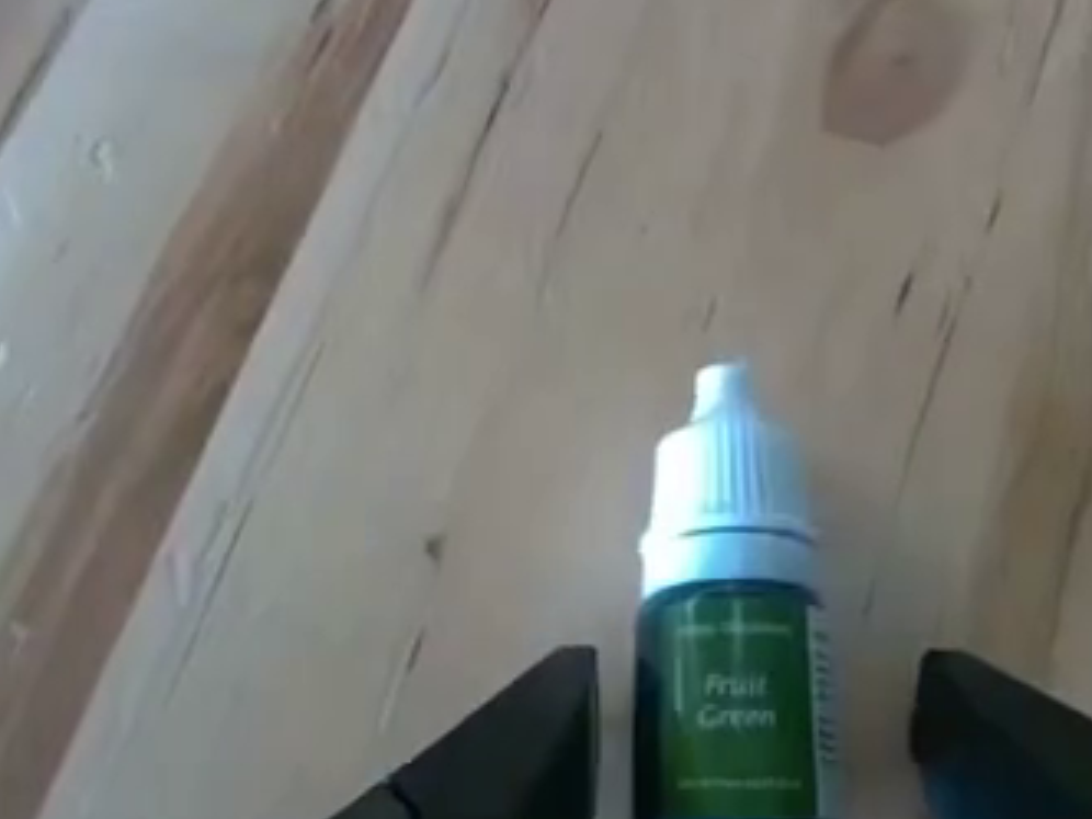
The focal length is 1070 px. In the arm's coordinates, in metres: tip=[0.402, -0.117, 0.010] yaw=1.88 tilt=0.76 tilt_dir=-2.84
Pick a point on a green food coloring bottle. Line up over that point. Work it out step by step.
Green food coloring bottle: at (741, 675)
Going straight down, the gripper lands at: (779, 707)
Offset right in the picture ≈ -0.004 m
Offset up in the picture ≈ -0.001 m
Picture right, in the arm's axes = (cos(yaw), sin(yaw)) = (cos(1.88), sin(1.88)) = (-0.304, 0.953)
Picture up, in the arm's axes = (-sin(yaw), cos(yaw)) = (-0.953, -0.304)
Move = offset right · picture right + offset up · picture up = -0.004 · (-0.304, 0.953) + (-0.001) · (-0.953, -0.304) = (0.002, -0.004) m
New position = tip + move = (0.402, -0.117) + (0.002, -0.004) = (0.404, -0.121) m
Length of the move = √(0.002² + (-0.004)²) = 0.004 m
Lined up already (within 0.02 m)? 0.004 < 0.02, so yes
